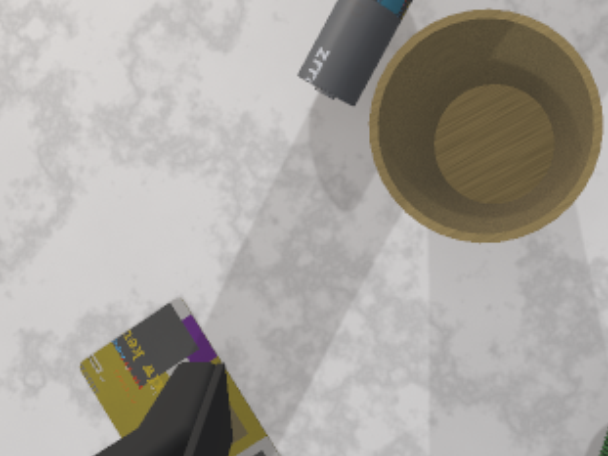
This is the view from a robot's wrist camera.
the card at (143, 372) camera range (meters): 0.43
the battery at (356, 34) camera depth (meters): 0.39
the cup at (485, 126) depth (meters): 0.40
the surface at (71, 59)–the card at (143, 372) distance (meters): 0.14
the surface at (587, 261) depth from viewpoint (meters): 0.39
the cup at (485, 126) distance from the surface at (63, 204) (meters): 0.18
the surface at (71, 59) depth value (meters): 0.44
